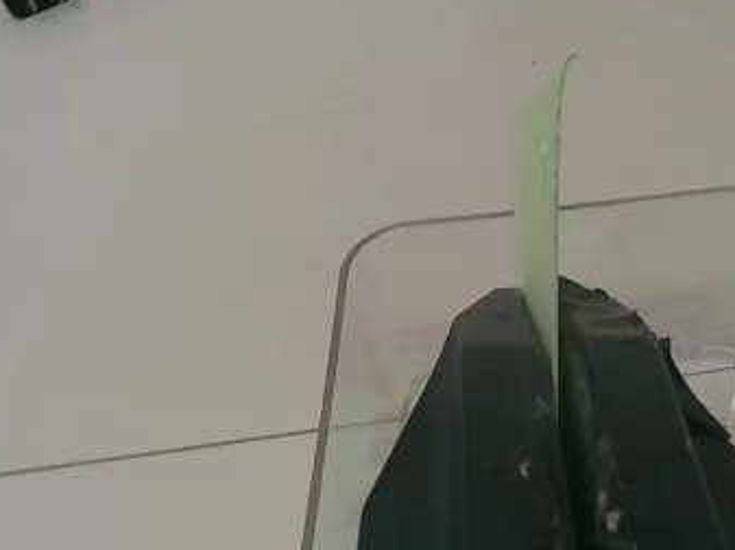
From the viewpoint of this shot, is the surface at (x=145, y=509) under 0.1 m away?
No
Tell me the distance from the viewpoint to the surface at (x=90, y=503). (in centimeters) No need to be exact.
27 cm
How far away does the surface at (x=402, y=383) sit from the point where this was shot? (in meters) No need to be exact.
0.27 m
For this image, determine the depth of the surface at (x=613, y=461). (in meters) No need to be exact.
0.06 m
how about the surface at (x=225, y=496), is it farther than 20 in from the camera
No
